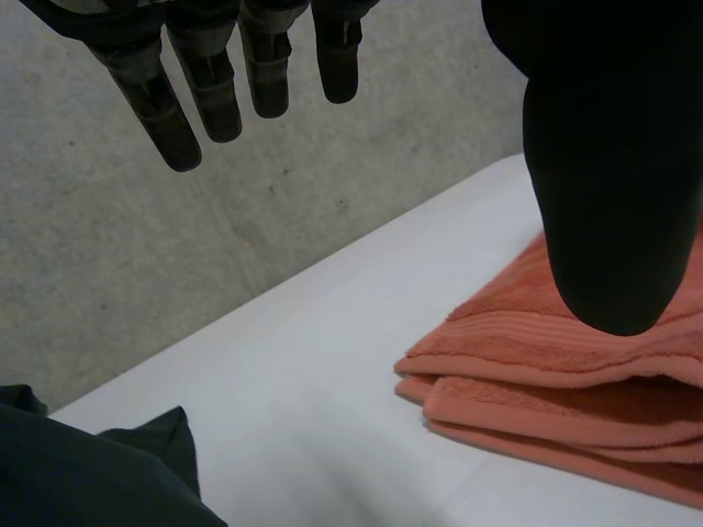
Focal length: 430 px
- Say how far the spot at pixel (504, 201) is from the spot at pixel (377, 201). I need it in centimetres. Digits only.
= 25.5
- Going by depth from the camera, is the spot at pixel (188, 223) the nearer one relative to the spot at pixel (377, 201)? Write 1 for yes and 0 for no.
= 1
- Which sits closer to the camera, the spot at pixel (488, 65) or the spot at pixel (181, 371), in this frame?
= spot at pixel (181, 371)
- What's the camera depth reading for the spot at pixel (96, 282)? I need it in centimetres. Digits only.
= 60.9
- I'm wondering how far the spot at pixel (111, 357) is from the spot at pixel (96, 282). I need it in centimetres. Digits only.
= 11.2
